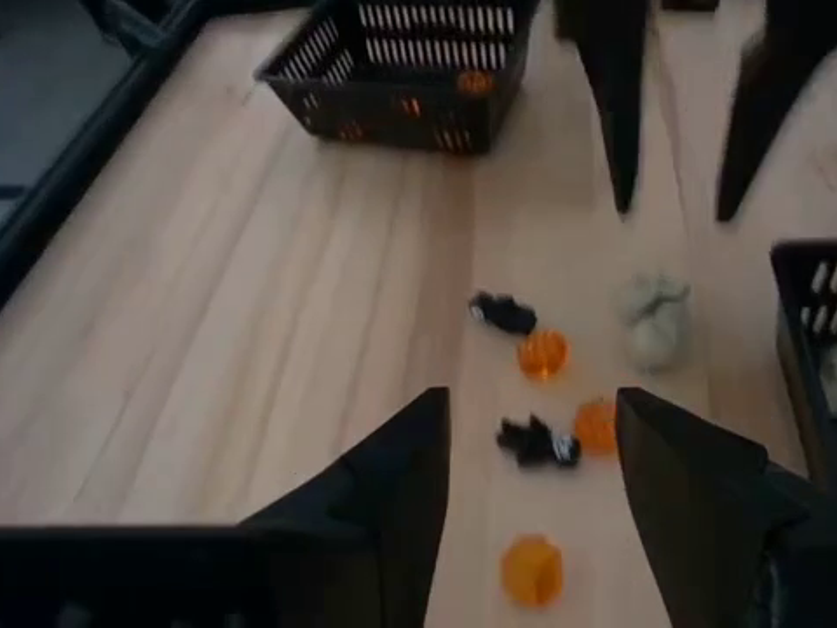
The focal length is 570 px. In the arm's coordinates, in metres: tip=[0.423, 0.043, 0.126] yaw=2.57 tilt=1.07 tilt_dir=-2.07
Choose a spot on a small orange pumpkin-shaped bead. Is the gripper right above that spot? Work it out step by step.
Small orange pumpkin-shaped bead: at (529, 566)
Going straight down, the gripper lands at: (571, 595)
Error right in the image ≈ -0.014 m
Error up in the image ≈ 0.007 m
Image right, in the arm's axes = (cos(yaw), sin(yaw)) = (cos(2.57), sin(2.57)) = (-0.841, 0.541)
Image up, in the arm's axes = (-sin(yaw), cos(yaw)) = (-0.541, -0.841)
Move = error right · image right + error up · image up = -0.014 · (-0.841, 0.541) + 0.007 · (-0.541, -0.841) = (0.008, -0.013) m
Target = tip + move = (0.423, 0.043) + (0.008, -0.013) = (0.431, 0.030) m
Distance to move = √(0.008² + (-0.013)²) = 0.015 m
Lined up (within 0.02 m)? 0.015 < 0.02, so yes
